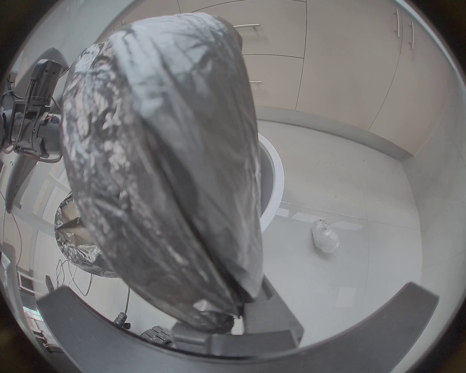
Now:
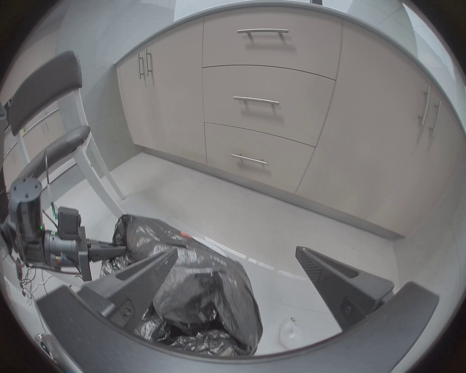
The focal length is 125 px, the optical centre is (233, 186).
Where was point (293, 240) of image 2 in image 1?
[302, 153]
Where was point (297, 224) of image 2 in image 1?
[303, 141]
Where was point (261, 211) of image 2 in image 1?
[266, 134]
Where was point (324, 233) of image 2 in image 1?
[332, 147]
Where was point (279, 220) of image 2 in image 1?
[285, 138]
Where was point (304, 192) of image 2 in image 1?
[304, 107]
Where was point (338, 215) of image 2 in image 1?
[342, 132]
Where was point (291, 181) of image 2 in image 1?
[289, 97]
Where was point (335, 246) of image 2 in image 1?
[344, 159]
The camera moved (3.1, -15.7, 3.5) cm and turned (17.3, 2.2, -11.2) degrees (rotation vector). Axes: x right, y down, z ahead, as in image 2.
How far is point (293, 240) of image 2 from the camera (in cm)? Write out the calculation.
Same point in image 1: (302, 153)
Lens distortion: too large to triangulate
Depth by eye ≈ 47.4 cm
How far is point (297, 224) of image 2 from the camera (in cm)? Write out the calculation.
Same point in image 1: (303, 141)
Lens distortion: too large to triangulate
Depth by eye ≈ 53.2 cm
